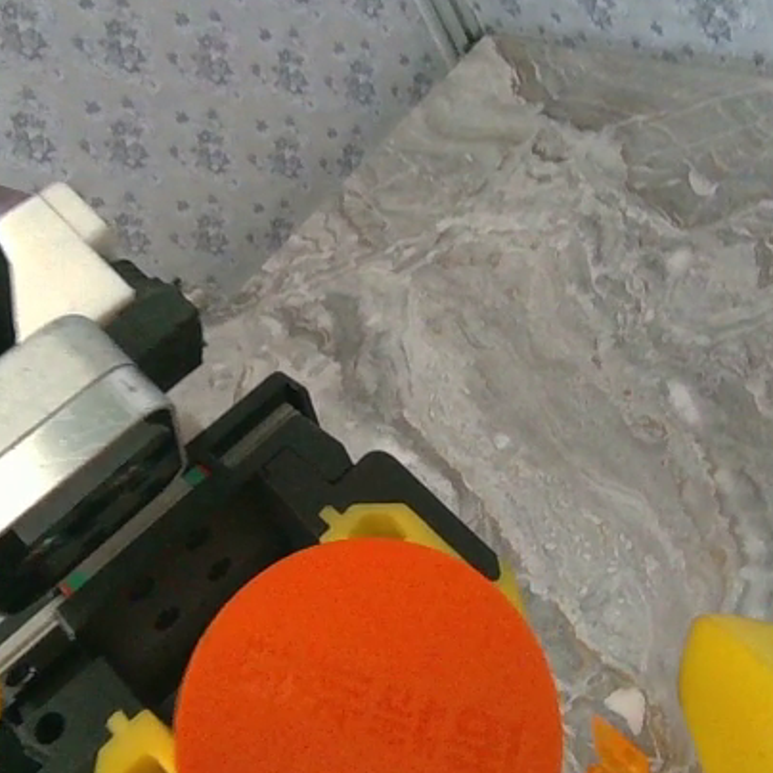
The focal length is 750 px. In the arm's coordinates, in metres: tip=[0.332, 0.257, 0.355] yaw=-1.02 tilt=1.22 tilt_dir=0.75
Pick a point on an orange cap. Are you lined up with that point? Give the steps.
Orange cap: pixel (368, 689)
Spot straight below the gripper: (359, 670)
Gap right in the picture ≈ 0.001 m
Gap up in the picture ≈ -0.002 m
Picture right, in the arm's axes = (cos(yaw), sin(yaw)) = (cos(-1.02), sin(-1.02)) = (0.523, -0.852)
Picture up, in the arm's axes = (-sin(yaw), cos(yaw)) = (0.852, 0.523)
Move = gap right × picture right + gap up × picture up = 0.001 × (0.523, -0.852) + (-0.002) × (0.852, 0.523) = (-0.001, -0.002) m
Goal = tip + move = (0.332, 0.257) + (-0.001, -0.002) = (0.331, 0.255) m
Distance to move = √((-0.001)² + (-0.002)²) = 0.002 m
Lined up (within 0.02 m)? 0.002 < 0.02, so yes
